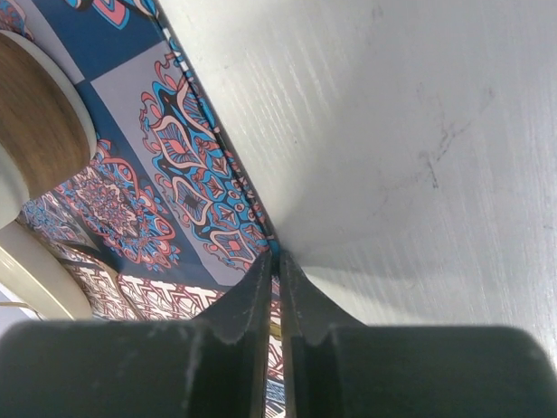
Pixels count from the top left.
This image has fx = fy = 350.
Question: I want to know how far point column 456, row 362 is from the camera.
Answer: I'd say 0.032 m.

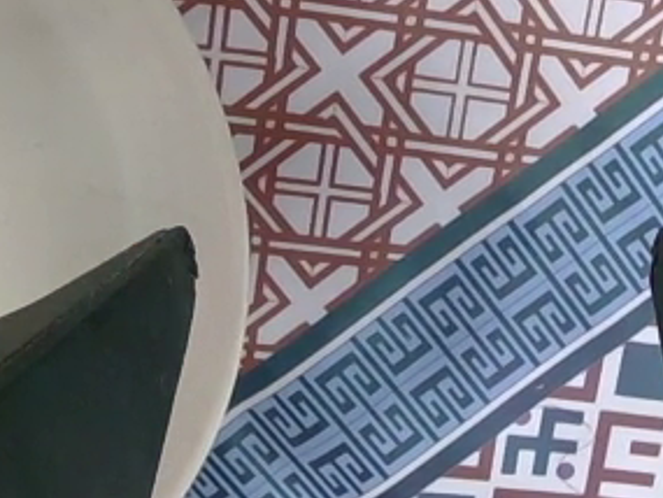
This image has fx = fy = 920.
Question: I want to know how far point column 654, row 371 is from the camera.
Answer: I'd say 0.219 m.

